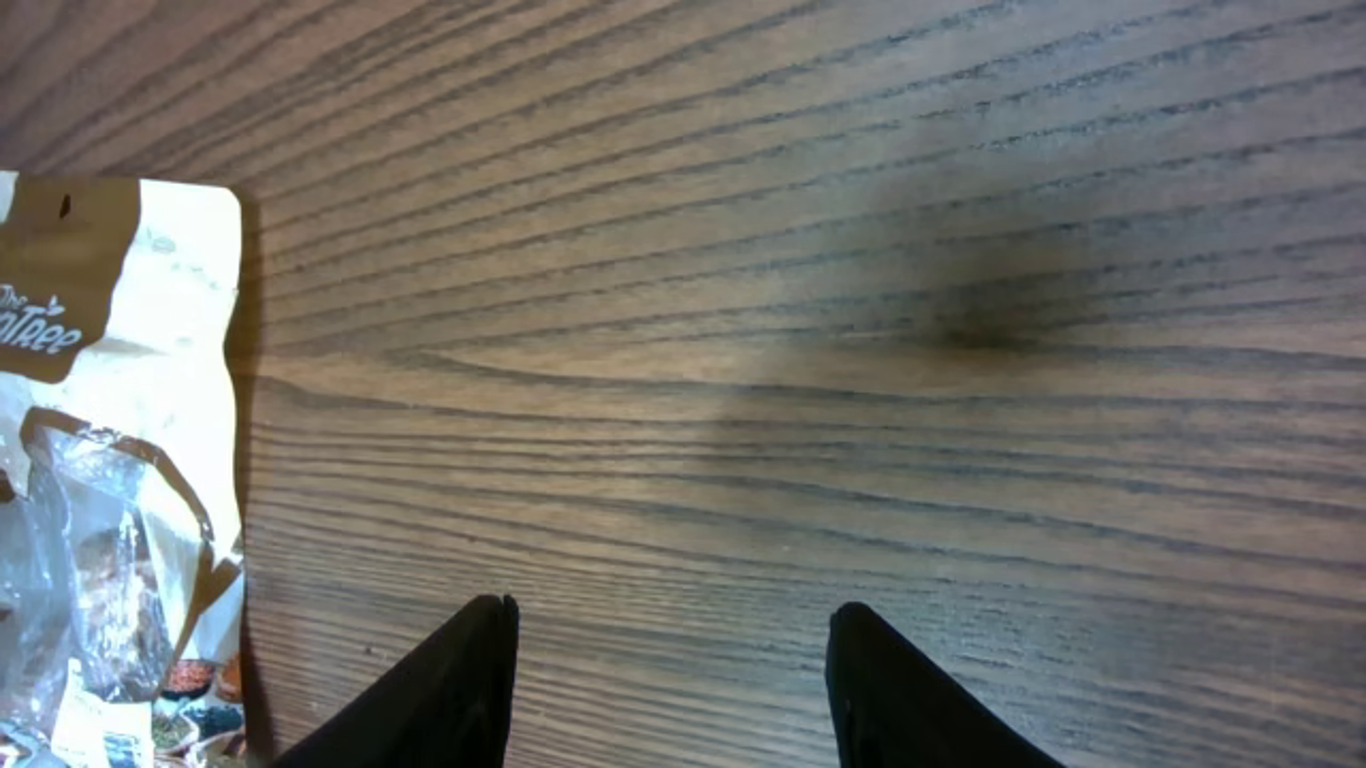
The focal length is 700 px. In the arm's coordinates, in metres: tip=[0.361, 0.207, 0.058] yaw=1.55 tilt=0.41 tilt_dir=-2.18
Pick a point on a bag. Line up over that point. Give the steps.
Bag: at (120, 246)
Where the gripper would land: (778, 483)
Gap right in the picture ≈ -0.199 m
Gap up in the picture ≈ 0.051 m
Picture right, in the arm's axes = (cos(yaw), sin(yaw)) = (cos(1.55), sin(1.55)) = (0.021, 1.000)
Picture up, in the arm's axes = (-sin(yaw), cos(yaw)) = (-1.000, 0.021)
Move = gap right × picture right + gap up × picture up = -0.199 × (0.021, 1.000) + 0.051 × (-1.000, 0.021) = (-0.055, -0.198) m
New position = tip + move = (0.361, 0.207) + (-0.055, -0.198) = (0.306, 0.009) m
Distance to move = √((-0.055)² + (-0.198)²) = 0.205 m
Lined up before the move (within 0.02 m)? 0.205 ≥ 0.02, so no
